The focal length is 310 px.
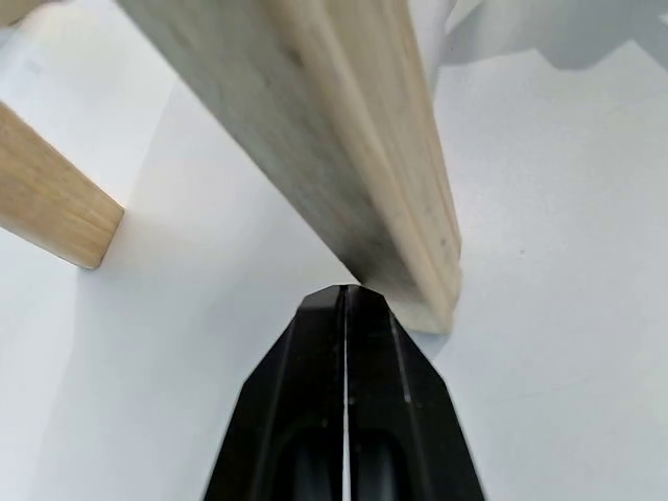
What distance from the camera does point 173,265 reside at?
15.8 centimetres

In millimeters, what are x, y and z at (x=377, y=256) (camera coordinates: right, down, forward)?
(9, -4, 75)

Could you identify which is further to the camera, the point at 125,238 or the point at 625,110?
the point at 125,238

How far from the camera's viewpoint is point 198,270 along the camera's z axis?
5.93 inches

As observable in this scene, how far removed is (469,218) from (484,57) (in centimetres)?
7.7

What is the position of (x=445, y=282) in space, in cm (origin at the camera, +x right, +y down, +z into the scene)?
(3.0, 0.3, 9.1)

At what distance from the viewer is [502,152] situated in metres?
0.121

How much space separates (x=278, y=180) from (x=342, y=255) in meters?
0.025

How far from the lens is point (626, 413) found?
0.086m

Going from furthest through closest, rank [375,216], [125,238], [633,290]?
[125,238], [633,290], [375,216]

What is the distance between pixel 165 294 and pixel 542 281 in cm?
15.9

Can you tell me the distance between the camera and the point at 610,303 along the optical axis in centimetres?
9.5

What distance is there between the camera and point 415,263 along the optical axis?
7.5cm

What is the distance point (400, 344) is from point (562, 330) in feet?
0.204

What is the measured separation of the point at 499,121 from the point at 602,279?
70 mm

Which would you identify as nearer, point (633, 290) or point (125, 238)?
point (633, 290)

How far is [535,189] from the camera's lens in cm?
11.2

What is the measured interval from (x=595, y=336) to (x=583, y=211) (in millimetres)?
41

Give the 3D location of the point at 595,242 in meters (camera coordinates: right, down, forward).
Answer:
(0.081, -0.010, 0.101)

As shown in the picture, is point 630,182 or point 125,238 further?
point 125,238

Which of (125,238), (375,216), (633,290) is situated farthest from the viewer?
(125,238)

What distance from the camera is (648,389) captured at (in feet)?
0.281

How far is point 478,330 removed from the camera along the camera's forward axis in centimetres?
10.4
